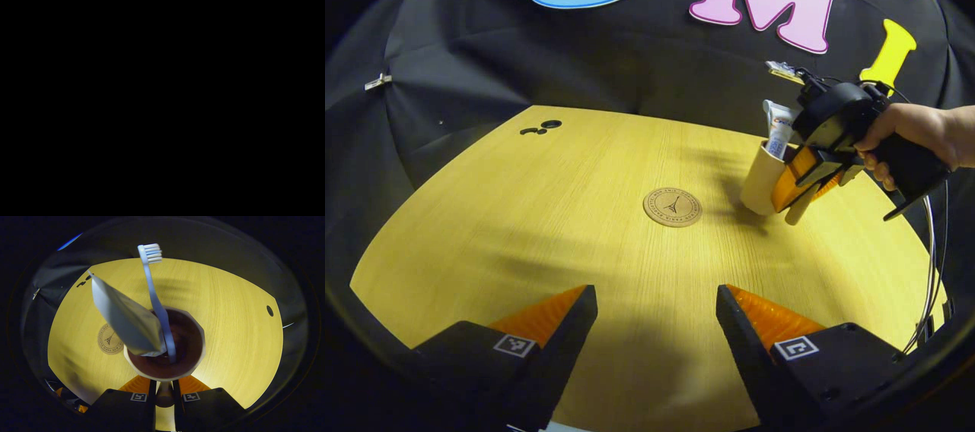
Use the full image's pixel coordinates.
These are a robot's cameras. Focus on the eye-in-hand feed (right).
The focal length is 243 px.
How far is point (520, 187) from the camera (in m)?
0.354
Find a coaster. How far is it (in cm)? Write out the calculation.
Pixel: (672, 207)
Edges: (642, 201), (701, 213)
Apparent span = √((701 − 642)² + (213 − 201)²) = 60 px
Physical span ≈ 9.4 cm
Distance = focal length × physical span / apparent span = 243 × 9.4 / 60 = 38.1 cm
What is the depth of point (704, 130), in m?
0.643
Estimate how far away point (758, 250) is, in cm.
32.0
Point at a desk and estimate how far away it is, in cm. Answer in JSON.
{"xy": [540, 231], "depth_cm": 29.1}
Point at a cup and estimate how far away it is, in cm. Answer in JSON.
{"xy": [762, 180], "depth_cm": 31.6}
